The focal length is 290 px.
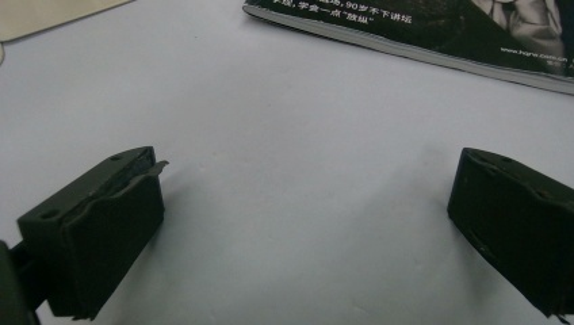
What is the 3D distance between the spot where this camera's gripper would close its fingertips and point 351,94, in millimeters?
37

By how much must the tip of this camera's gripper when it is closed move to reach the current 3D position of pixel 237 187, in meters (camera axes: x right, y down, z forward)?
(-0.026, 0.001, -0.014)

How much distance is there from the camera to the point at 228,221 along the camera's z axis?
9.5 cm

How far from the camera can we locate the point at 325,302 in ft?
0.28

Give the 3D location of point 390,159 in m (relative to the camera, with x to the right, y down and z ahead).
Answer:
(0.037, -0.001, 0.104)

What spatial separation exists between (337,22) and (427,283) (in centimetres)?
10.4

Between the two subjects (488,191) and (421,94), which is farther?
(421,94)

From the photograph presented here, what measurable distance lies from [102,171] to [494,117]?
131 millimetres

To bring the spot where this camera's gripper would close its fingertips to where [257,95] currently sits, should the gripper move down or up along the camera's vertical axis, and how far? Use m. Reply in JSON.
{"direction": "up", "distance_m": 0.033}

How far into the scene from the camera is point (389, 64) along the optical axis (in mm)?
120

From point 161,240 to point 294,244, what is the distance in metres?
0.04

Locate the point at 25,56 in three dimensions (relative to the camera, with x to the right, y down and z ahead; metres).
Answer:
(-0.107, -0.044, 0.119)

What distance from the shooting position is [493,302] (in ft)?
0.28

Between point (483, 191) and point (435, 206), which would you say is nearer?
point (483, 191)

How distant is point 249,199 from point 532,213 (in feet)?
0.24

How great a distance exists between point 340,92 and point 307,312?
0.255 ft

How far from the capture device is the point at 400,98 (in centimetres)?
11.4

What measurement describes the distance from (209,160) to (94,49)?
7.3 cm

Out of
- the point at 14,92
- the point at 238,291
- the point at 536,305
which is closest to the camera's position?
the point at 536,305

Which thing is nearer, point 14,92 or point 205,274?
point 205,274

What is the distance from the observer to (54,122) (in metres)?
0.11

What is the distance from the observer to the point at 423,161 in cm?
10.4

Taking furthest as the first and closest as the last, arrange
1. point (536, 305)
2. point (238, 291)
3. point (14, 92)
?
1. point (14, 92)
2. point (238, 291)
3. point (536, 305)

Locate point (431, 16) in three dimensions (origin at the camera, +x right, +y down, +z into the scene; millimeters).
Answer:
(61, -62, 124)

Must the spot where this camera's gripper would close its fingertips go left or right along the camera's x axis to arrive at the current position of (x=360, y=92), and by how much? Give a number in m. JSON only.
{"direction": "right", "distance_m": 0.019}

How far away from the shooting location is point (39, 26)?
125 mm

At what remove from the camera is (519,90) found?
116 mm
